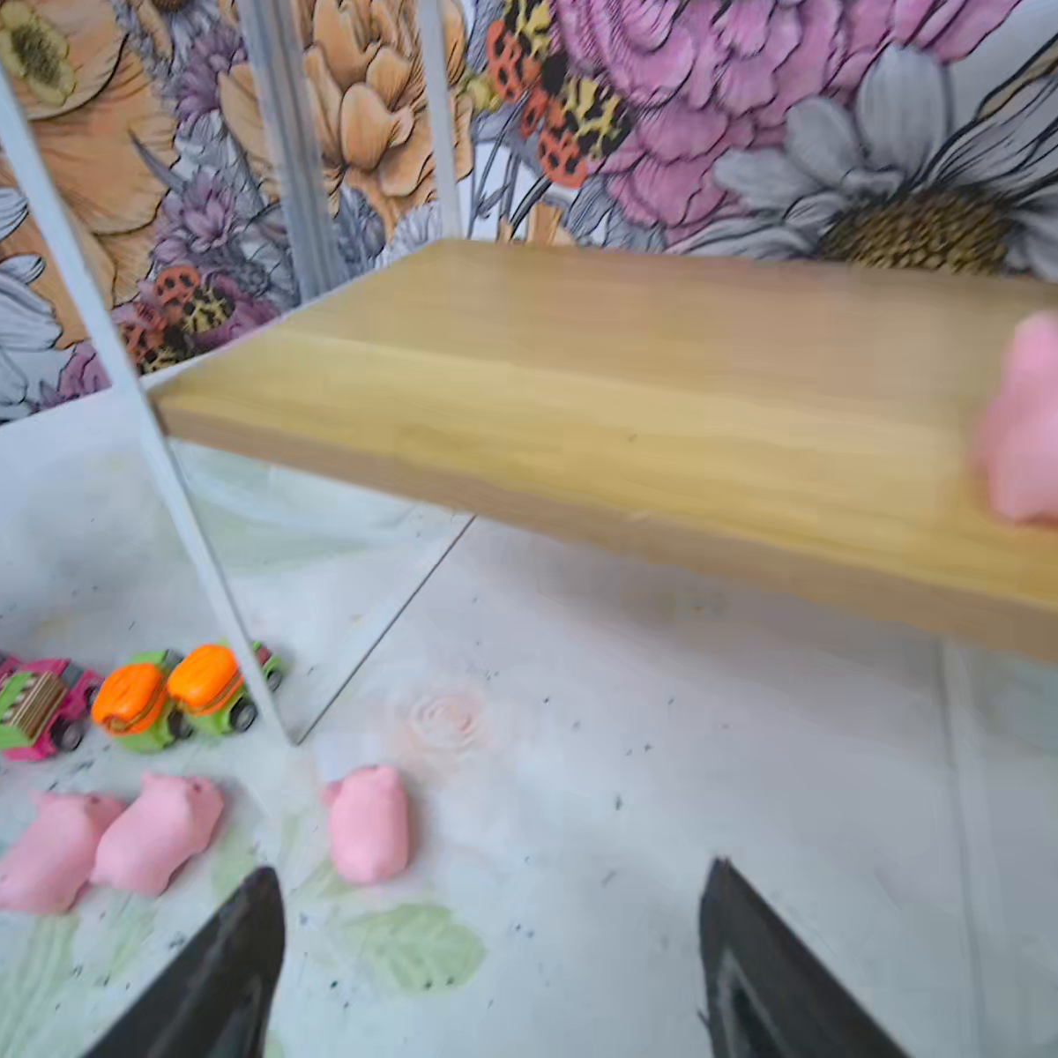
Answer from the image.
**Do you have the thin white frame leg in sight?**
yes

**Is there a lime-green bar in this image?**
no

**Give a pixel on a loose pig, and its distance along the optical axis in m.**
[367, 825], 0.226 m

